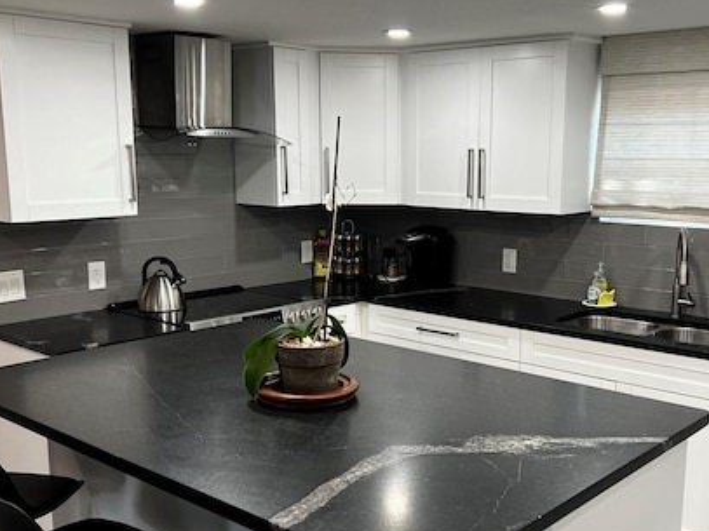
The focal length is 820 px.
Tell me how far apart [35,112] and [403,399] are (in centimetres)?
215

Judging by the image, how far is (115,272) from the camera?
4.09 m

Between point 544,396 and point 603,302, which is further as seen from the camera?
point 603,302

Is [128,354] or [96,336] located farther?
[96,336]

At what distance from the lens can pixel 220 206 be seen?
450 centimetres

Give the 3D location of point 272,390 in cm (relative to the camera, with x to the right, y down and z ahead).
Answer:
(-20, 31, 205)

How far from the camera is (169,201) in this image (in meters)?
4.27

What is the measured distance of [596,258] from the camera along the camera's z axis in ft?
13.5

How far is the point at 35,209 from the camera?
346cm

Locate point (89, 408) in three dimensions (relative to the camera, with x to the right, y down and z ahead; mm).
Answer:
(-649, 353, 2047)

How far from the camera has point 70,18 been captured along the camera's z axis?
345 cm

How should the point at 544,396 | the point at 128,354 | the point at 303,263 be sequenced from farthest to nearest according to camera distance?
1. the point at 303,263
2. the point at 128,354
3. the point at 544,396

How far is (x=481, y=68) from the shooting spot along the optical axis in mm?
4097

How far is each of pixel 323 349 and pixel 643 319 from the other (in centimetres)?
234

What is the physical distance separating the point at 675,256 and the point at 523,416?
7.29ft

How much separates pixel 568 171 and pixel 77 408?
8.74 ft

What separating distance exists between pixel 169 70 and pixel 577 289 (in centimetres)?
227

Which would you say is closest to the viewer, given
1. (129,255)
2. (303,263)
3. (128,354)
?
(128,354)

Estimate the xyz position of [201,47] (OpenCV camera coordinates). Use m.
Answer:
(-0.71, -1.01, 3.93)

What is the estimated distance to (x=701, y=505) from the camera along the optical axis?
126 inches

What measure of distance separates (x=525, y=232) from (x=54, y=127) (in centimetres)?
235

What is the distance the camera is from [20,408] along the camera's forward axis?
80.8 inches

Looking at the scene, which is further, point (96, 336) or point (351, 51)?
point (351, 51)
